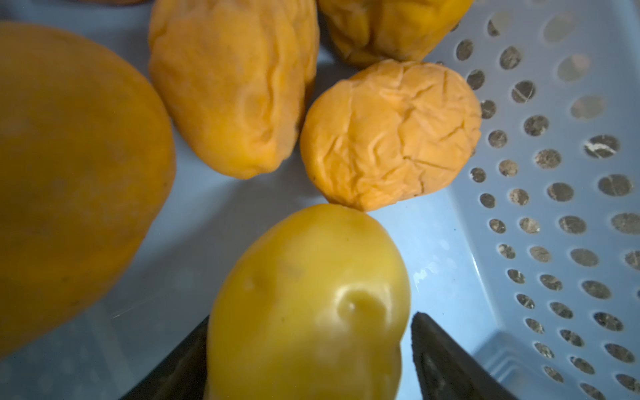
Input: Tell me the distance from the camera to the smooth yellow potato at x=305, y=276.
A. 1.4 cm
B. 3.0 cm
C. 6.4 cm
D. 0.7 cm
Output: C
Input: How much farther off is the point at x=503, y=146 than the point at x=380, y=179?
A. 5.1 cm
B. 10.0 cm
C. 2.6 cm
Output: C
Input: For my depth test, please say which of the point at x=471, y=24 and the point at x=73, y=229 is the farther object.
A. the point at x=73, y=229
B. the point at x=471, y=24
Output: B
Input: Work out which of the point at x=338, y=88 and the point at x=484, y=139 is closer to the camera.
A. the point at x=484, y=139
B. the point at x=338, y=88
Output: B
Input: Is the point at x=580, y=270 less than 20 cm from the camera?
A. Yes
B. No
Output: A
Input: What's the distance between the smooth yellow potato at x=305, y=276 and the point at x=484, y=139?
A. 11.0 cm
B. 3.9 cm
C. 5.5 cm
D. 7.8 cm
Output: A
